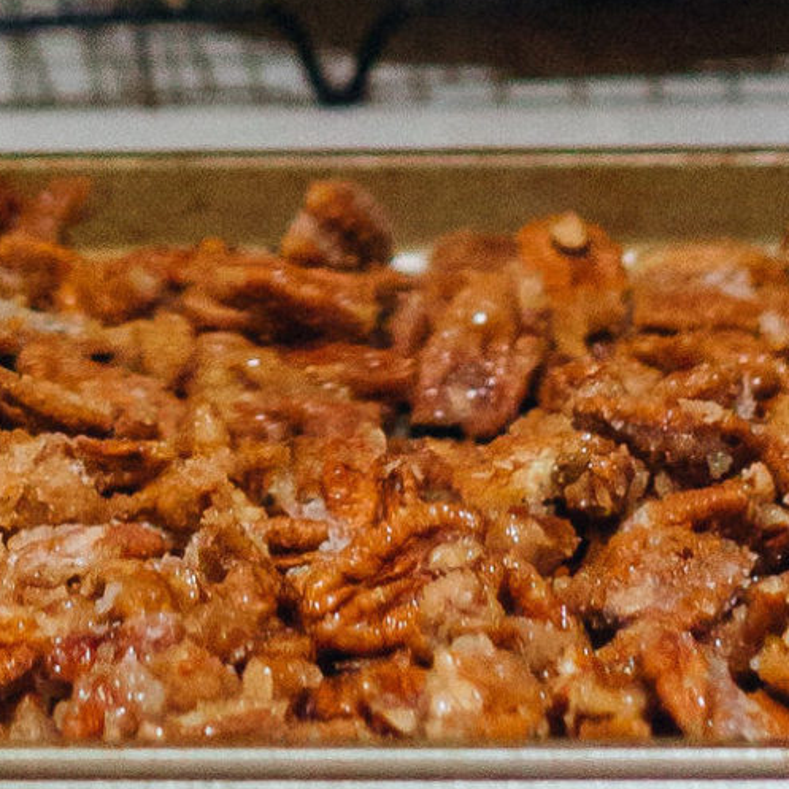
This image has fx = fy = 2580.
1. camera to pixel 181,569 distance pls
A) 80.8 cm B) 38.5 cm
B
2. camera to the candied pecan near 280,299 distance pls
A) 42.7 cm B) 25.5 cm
A
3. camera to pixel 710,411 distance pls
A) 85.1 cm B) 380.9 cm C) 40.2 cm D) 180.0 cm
C
